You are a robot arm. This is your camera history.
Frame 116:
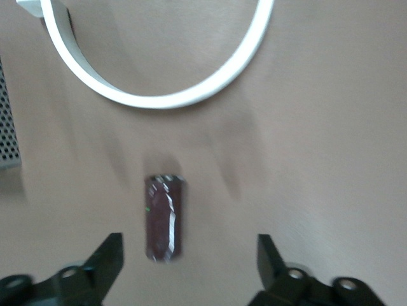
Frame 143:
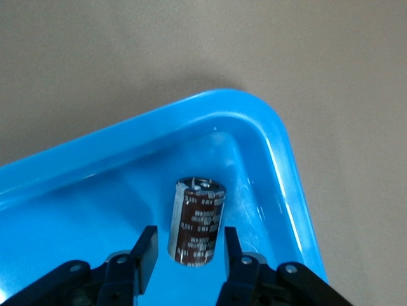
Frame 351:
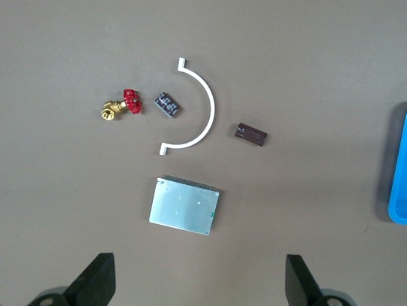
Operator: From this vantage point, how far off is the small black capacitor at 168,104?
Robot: 0.59 meters
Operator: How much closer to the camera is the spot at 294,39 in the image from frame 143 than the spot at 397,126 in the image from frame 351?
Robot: 0.44 meters
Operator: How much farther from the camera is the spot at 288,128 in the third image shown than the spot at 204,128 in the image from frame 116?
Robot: 0.41 meters
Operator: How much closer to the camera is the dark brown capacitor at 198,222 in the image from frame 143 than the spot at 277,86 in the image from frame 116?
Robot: 0.05 meters
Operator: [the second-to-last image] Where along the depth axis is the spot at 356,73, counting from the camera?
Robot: 0.16 meters
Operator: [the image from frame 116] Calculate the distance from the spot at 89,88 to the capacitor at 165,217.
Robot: 0.12 meters
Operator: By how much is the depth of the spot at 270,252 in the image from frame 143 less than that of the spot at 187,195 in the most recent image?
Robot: 0.43 meters
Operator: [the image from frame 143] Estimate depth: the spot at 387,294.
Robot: 0.20 meters
